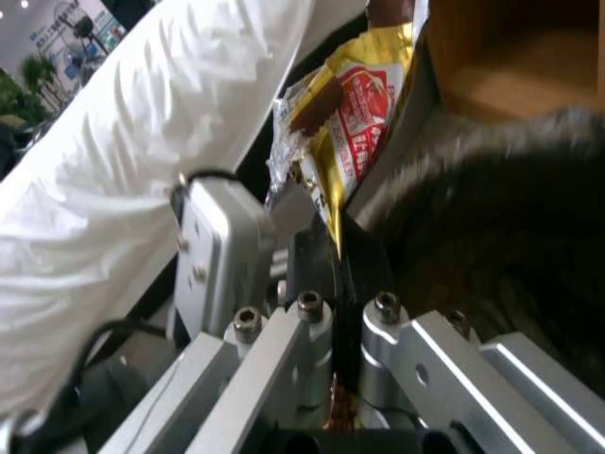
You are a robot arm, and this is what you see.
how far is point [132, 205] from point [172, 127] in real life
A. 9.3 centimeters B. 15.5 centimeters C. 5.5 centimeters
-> B
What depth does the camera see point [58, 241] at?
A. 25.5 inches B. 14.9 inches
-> A
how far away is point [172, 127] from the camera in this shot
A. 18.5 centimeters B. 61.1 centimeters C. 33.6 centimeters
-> B
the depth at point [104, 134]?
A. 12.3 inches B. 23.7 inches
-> B
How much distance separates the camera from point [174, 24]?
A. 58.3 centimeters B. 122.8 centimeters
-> A
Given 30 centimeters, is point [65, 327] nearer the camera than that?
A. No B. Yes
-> A
